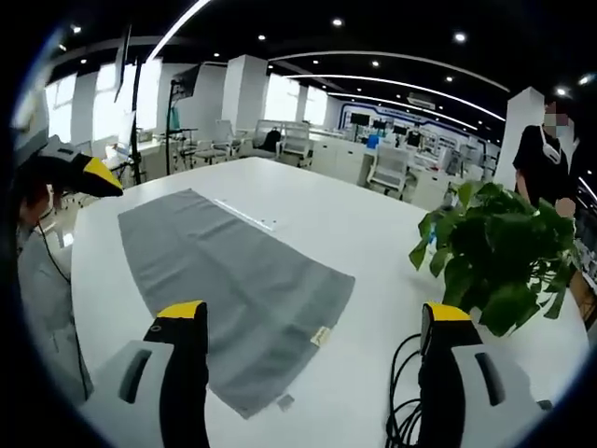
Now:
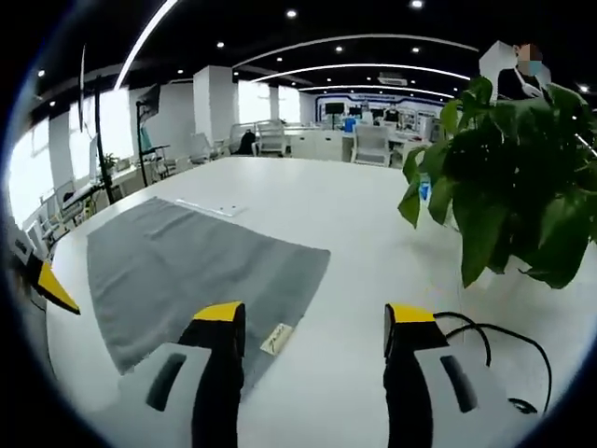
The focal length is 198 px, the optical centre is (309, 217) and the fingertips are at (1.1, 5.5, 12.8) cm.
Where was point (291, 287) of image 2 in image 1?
[327, 301]
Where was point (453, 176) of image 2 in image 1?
[453, 249]
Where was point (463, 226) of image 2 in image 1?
[448, 283]
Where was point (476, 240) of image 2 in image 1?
[454, 293]
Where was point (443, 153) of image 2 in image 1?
[452, 230]
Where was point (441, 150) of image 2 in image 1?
[451, 224]
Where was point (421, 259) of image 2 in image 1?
[418, 293]
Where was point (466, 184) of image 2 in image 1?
[460, 258]
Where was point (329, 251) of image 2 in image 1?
[354, 278]
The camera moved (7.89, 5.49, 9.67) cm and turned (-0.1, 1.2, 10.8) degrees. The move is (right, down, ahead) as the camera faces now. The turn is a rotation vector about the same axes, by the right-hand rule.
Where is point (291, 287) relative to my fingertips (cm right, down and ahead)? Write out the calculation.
Same point in image 1: (327, 301)
Lens distortion: too large to triangulate
Depth: about 24.2 cm
Right of the camera: about -2.3 cm
Down from the camera: about 9.0 cm
From the fingertips = (right, down, depth) - fingertips = (-2.3, 9.0, 24.2) - (1.1, 5.5, 12.8) = (-3.4, 3.5, 11.4) cm
If I closed now, would that point be between the fingertips? no
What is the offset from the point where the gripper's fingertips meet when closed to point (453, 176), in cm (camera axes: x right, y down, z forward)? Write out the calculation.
Same point in image 1: (453, 249)
Lens distortion: too large to triangulate
Depth: about 18.8 cm
Right of the camera: about 17.4 cm
Down from the camera: about -4.9 cm
From the fingertips = (right, down, depth) - fingertips = (17.4, -4.9, 18.8) - (1.1, 5.5, 12.8) = (16.3, -10.4, 6.0) cm
If I closed now, would that point be between the fingertips? no
